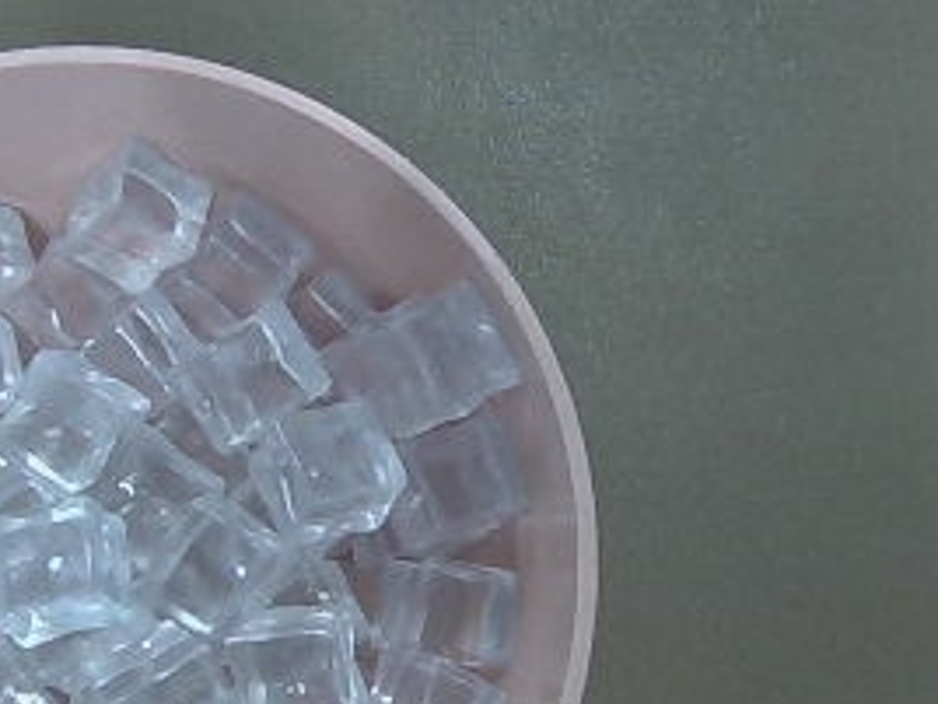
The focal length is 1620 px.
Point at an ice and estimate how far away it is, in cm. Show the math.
Position in the image: (138, 215)
Opposite edges: (84, 180), (192, 252)
Apparent span = √((192 − 84)² + (252 − 180)²) = 130 px
Actual span ≈ 2.7 cm
Depth = focal length × actual span / apparent span = 1620 × 2.7 / 130 = 33.6 cm
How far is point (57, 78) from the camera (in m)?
0.319
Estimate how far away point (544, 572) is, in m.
0.314
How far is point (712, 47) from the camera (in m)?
0.413
